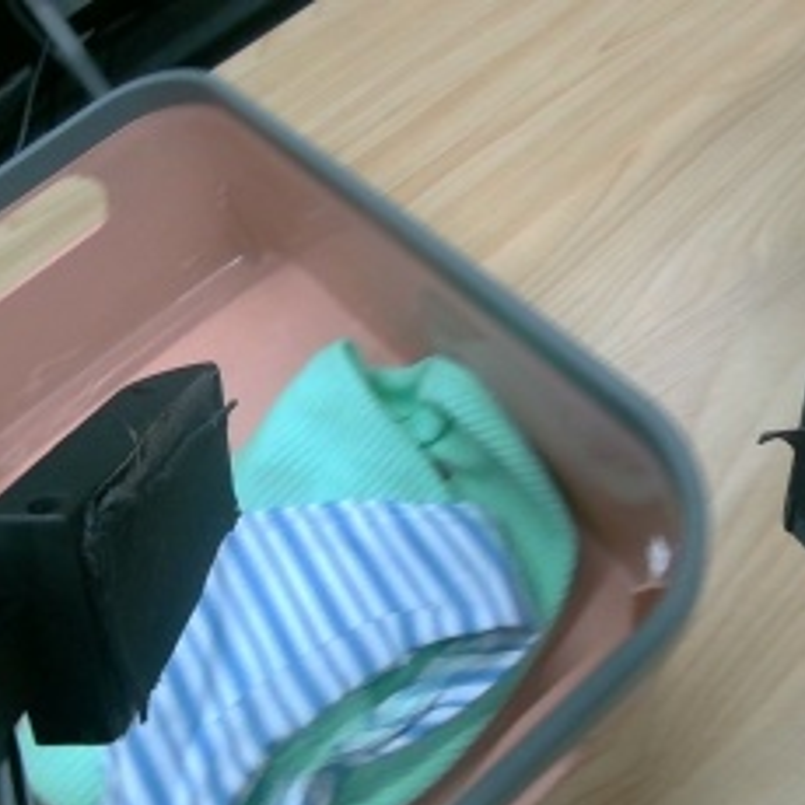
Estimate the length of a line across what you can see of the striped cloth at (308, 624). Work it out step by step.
Real size ≈ 12.1 cm
Edges: (109, 751), (482, 515)
Size in pixels = √((482 - 109)² + (751 - 515)²) = 441 px
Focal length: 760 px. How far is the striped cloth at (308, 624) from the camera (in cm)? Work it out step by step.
Depth = focal length × real size / size in pixels = 760 × 12.1 / 441 = 20.9 cm
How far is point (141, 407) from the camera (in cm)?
9.0
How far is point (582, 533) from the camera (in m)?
0.237
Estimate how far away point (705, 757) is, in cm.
20.2
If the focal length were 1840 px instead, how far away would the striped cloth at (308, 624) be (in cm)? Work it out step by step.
Depth = focal length × real size / size in pixels = 1840 × 12.1 / 441 = 50.5 cm
